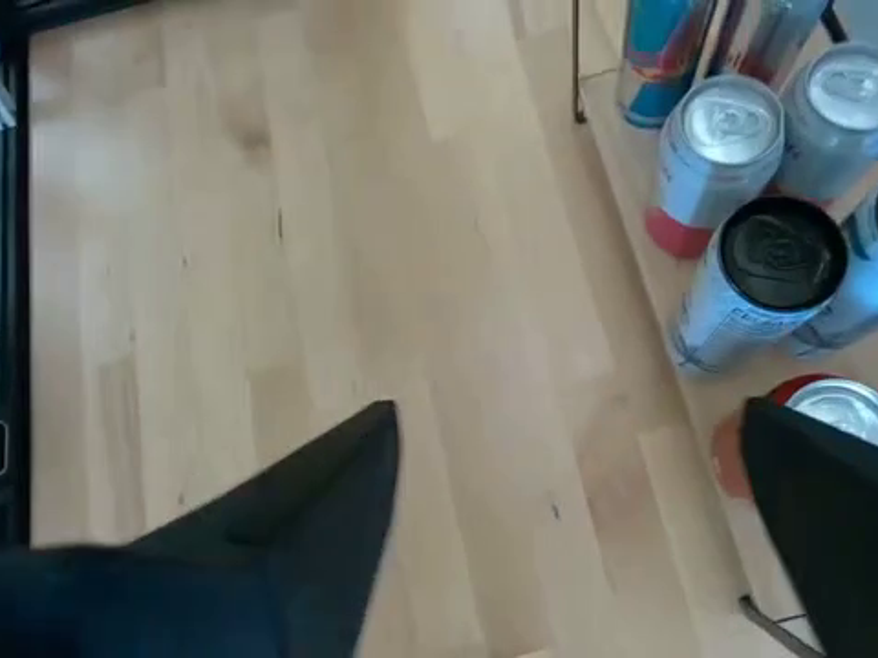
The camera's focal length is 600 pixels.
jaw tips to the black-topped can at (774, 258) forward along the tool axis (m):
0.151
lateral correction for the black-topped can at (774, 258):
right
